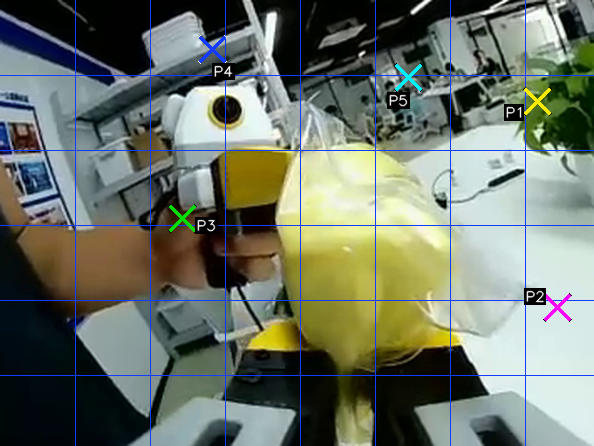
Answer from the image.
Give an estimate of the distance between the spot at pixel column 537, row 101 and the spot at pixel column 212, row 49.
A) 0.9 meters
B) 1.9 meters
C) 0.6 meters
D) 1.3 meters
B)
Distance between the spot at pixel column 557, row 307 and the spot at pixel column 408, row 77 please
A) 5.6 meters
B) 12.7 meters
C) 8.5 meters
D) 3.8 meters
A)
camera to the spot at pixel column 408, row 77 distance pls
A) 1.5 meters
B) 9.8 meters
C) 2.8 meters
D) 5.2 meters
D)
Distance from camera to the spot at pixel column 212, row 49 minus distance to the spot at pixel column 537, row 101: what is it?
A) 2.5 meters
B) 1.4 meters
B)
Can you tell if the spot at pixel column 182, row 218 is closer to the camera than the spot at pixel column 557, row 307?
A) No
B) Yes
B)
